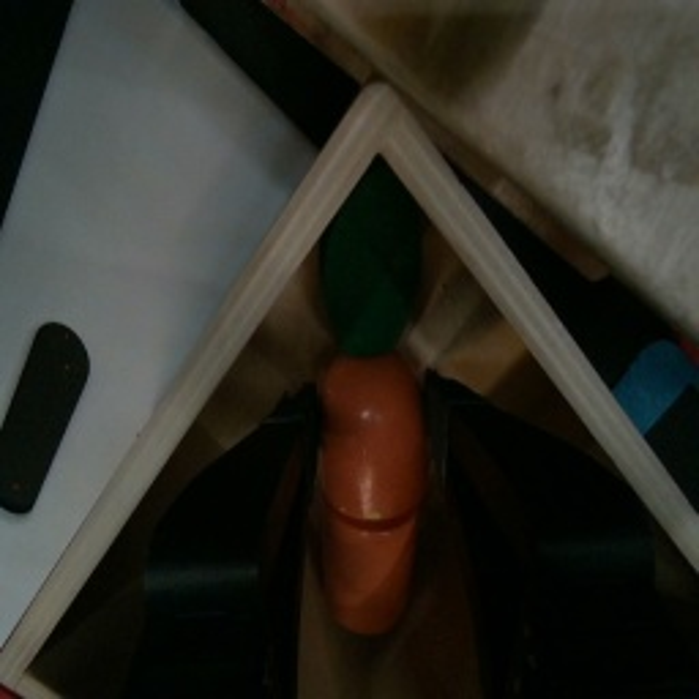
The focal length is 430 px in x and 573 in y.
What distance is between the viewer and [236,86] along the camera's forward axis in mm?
136

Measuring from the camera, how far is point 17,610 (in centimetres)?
19.8

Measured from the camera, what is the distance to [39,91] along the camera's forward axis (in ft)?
0.45

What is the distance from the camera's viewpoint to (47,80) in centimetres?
13.6

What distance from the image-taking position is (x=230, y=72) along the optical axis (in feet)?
0.44

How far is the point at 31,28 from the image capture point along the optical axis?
5.19 inches
